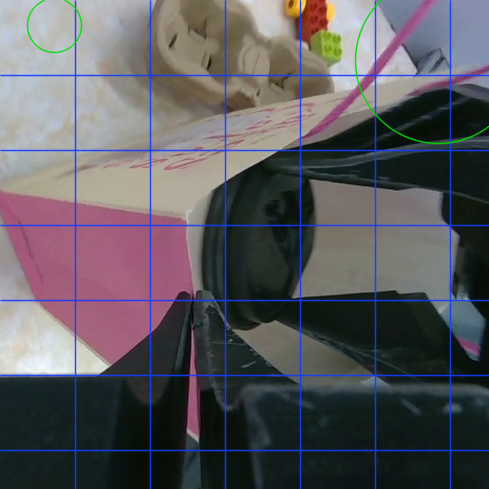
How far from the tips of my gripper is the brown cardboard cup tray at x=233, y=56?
Measured at the fingertips, my distance to the brown cardboard cup tray at x=233, y=56 is 0.350 meters.
